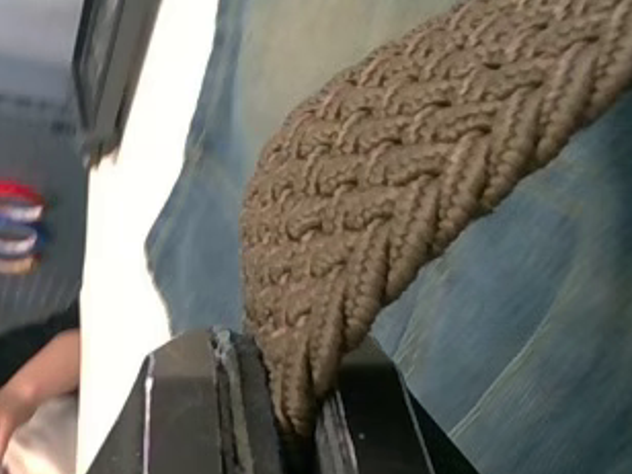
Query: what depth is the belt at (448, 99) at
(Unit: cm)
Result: It's roughly 7.7 centimeters from the lens.
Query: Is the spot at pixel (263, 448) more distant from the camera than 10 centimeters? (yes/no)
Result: No.
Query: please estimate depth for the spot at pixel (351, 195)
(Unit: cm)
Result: Its depth is about 7.6 centimeters.
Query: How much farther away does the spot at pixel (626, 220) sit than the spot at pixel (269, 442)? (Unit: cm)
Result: The spot at pixel (626, 220) is farther by 6.2 centimeters.
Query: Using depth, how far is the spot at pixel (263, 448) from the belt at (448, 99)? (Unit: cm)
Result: I get 3.6 centimeters.
